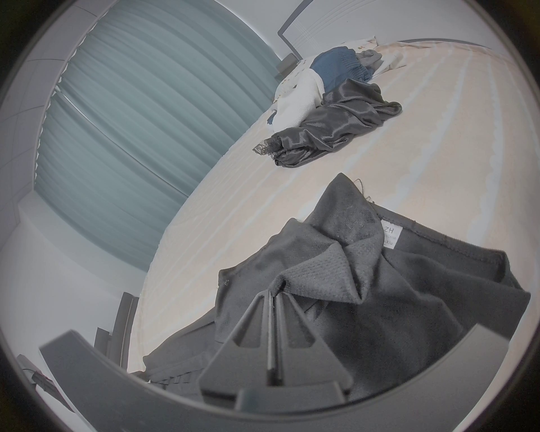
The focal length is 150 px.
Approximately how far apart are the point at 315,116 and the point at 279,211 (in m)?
0.177

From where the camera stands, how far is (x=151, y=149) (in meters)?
1.147

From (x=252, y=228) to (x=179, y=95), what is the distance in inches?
62.27

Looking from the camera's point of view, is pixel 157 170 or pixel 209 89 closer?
pixel 209 89

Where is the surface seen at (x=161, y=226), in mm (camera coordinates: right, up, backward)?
(-1388, -131, -1599)

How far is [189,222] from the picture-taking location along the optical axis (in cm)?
63.3

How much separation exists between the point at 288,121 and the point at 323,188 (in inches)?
6.57

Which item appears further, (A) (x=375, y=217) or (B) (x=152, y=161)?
(B) (x=152, y=161)

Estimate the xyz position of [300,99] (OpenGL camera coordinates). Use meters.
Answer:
(0.059, 0.224, -0.233)

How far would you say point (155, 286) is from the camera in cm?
53.8

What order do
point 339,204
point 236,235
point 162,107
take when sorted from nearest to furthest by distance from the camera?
point 339,204
point 236,235
point 162,107

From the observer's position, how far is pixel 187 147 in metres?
1.260

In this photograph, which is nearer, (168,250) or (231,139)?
(168,250)

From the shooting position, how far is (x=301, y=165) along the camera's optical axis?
245 mm

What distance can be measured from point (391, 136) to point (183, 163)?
1649mm

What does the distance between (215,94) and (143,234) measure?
6.202 feet

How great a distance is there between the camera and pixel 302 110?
23.8 centimetres

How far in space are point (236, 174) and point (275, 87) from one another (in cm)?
138.4

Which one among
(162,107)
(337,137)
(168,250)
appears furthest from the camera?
(162,107)

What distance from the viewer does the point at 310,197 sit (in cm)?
18.9

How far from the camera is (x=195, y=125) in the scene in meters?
1.182

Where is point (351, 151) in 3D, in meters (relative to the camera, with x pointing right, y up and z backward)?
(0.115, 0.091, -0.180)

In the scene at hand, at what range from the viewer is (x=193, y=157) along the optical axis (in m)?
1.335
